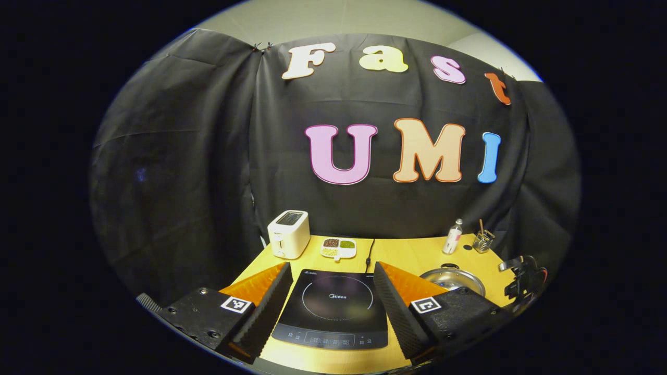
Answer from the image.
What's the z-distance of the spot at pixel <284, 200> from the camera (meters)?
It's roughly 0.799m from the lens.
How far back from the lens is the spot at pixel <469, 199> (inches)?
The camera is 24.5in from the spot at pixel <469, 199>.
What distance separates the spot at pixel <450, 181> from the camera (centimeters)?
Its depth is about 61.4cm.
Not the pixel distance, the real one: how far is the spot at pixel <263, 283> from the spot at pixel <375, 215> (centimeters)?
approx 67.8cm
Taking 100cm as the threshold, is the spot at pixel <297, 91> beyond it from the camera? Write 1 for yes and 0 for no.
0
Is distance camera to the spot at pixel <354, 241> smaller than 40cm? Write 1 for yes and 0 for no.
0
